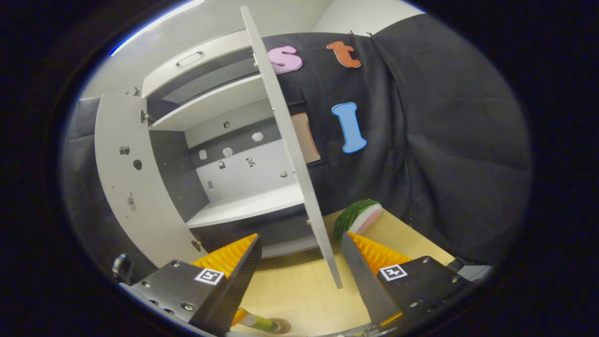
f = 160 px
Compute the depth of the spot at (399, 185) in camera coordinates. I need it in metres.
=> About 0.973 metres.
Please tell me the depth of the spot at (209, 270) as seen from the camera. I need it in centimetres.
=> About 6.5 centimetres.
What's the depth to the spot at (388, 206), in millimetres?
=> About 1010 millimetres.
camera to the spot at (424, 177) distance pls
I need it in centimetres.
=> About 84.1 centimetres.
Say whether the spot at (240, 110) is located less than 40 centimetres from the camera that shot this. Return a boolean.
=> False
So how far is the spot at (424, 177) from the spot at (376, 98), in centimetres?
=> About 69.0 centimetres.
